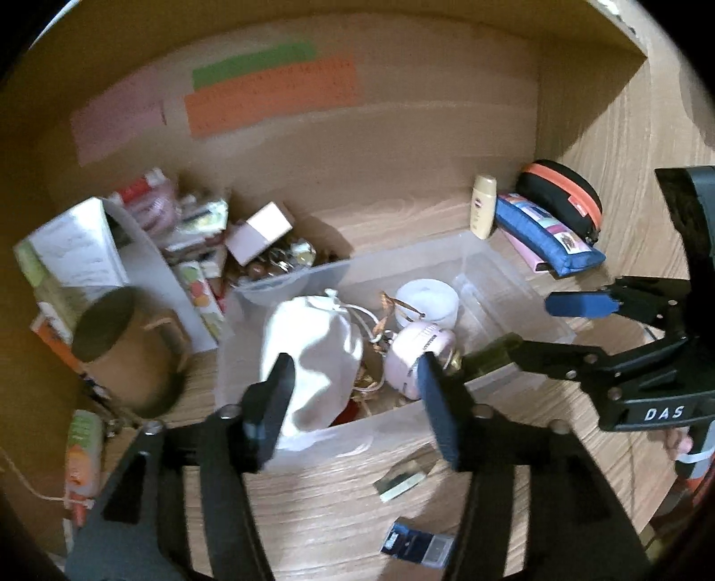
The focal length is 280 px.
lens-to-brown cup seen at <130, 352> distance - 170 millimeters.
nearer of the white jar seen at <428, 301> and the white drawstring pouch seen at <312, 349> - The white drawstring pouch.
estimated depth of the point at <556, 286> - 303 millimeters.
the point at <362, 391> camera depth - 211 millimeters.
